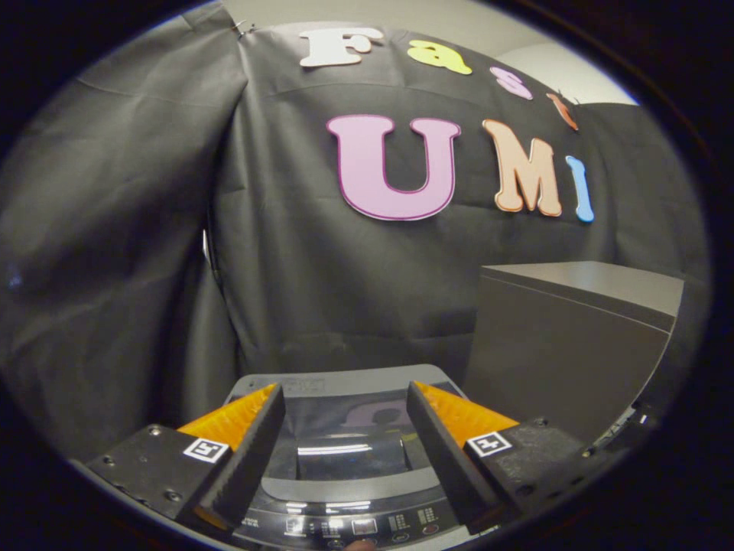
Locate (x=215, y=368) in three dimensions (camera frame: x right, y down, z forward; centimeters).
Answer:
(-28.5, 20.1, 38.2)

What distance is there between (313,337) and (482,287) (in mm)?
396

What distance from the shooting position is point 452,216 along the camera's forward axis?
54.7cm

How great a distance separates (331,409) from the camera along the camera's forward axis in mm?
310

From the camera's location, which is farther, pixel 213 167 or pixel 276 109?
pixel 276 109

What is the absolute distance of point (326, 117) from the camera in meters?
0.464

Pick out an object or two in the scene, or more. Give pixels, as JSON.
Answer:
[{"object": "control panel", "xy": [351, 524]}, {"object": "plain grey cabinet", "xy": [565, 337]}, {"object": "top-loading washer", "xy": [343, 459]}]

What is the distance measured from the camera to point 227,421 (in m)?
0.083

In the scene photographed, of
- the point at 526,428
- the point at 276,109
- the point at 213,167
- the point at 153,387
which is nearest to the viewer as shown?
the point at 526,428

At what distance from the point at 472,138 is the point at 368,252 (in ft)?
1.421

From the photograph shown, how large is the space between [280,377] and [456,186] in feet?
1.918

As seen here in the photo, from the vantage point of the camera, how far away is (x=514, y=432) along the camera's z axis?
0.064 meters

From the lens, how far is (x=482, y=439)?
65 millimetres

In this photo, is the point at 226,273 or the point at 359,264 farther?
the point at 359,264

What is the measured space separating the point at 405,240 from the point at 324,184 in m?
0.228

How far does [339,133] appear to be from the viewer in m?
0.474

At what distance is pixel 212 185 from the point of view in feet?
1.358

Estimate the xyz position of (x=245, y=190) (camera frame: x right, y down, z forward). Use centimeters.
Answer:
(-24.4, -20.1, 44.0)
